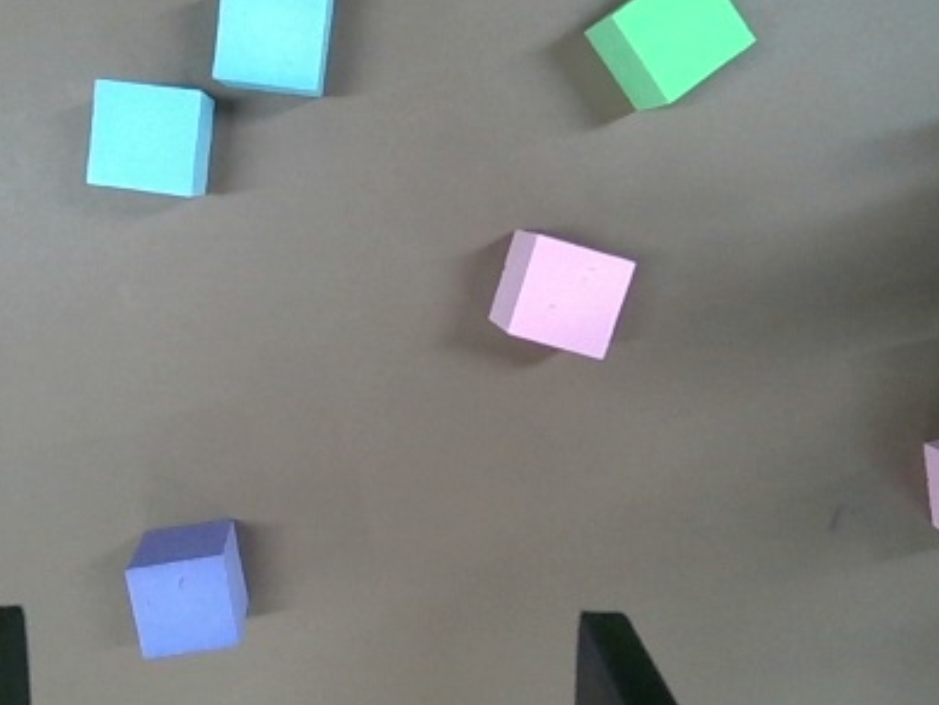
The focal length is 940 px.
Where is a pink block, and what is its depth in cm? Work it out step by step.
Pixel: (558, 300)
Endpoints: (502, 278), (618, 311)
Span in the image = sqrt((618 - 502)^2 + (311 - 278)^2) = 121 px
Real span: about 7.1 cm
Depth = focal length * real span / span in the image = 940 * 7.1 / 121 = 55.2 cm
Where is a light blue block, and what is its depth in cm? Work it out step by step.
Pixel: (150, 131)
Endpoints: (93, 132), (208, 145)
Span in the image = sqrt((208 - 93)^2 + (145 - 132)^2) = 116 px
Real span: about 6.4 cm
Depth = focal length * real span / span in the image = 940 * 6.4 / 116 = 51.9 cm
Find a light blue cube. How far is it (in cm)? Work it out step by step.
Pixel: (273, 13)
Endpoints: (218, 25), (329, 38)
Span in the image = sqrt((329 - 218)^2 + (38 - 25)^2) = 112 px
Real span: about 6.2 cm
Depth = focal length * real span / span in the image = 940 * 6.2 / 112 = 52.0 cm
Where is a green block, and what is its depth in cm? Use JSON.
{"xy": [677, 30], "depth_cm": 52.1}
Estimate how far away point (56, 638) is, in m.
0.630
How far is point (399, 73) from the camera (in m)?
0.582
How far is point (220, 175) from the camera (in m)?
0.589
